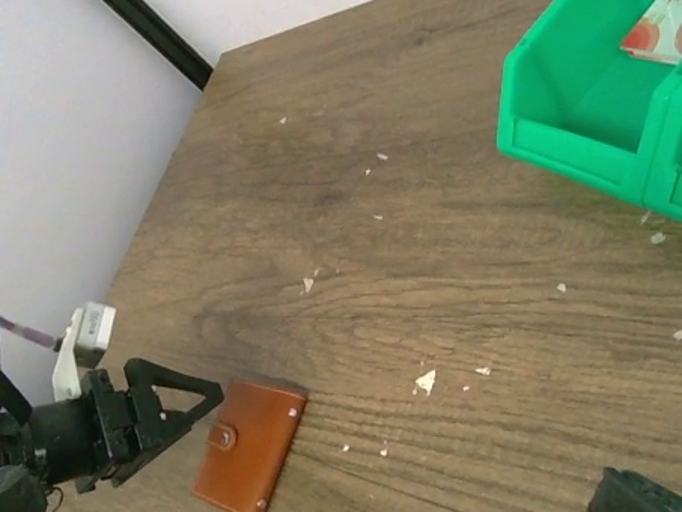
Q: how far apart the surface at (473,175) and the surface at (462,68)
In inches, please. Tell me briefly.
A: It's about 5.1 in.
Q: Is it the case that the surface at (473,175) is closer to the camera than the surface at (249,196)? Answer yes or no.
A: yes
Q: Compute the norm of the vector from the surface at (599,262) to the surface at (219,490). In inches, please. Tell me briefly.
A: Best guess: 13.1 in.
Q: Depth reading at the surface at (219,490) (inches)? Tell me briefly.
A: The surface at (219,490) sits about 18.2 in away.
